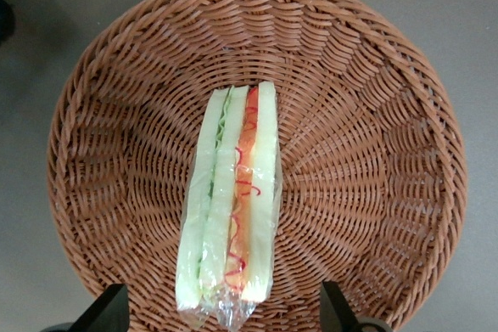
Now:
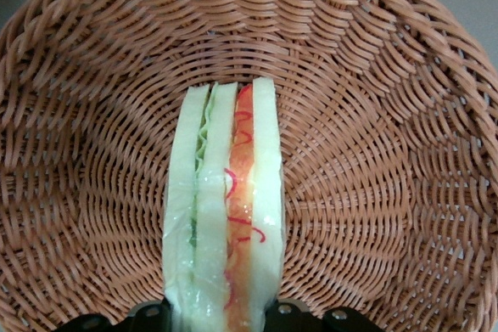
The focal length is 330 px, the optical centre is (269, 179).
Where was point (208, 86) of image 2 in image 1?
[227, 89]
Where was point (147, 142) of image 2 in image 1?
[179, 134]
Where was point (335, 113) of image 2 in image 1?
[322, 105]
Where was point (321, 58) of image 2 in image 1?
[309, 63]
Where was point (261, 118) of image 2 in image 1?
[264, 111]
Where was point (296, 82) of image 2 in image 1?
[291, 83]
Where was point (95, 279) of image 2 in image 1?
[141, 244]
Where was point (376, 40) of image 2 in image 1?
[348, 49]
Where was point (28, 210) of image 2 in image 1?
[93, 189]
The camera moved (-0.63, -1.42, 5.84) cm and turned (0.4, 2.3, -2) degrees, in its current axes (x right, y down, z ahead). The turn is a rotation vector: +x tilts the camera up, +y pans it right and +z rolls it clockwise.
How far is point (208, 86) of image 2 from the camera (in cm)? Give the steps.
Match in image 1: (227, 89)
Lens distortion: small
Without the rotation = (227, 89) rotated by (-0.4, -2.3, 2) degrees = (217, 89)
Disparity in x = 217 − 208 = 9 px, too small to triangulate
Depth ≈ 17.1 cm
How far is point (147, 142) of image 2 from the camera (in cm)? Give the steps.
Match in image 1: (179, 134)
Lens distortion: small
Without the rotation = (179, 134) rotated by (-0.4, -2.3, 2) degrees = (166, 132)
Disparity in x = 166 − 147 = 19 px
Pixels from centre = 166 − 269 = -103 px
Depth = (focal length × move right − pixels from centre × move ahead) ÷ disparity = (330 × (-0.63) − (-103) × 5.84) ÷ 19 = (-207.9 − (-601.52)) ÷ 19 = 393.62 ÷ 19 = 20.7 cm
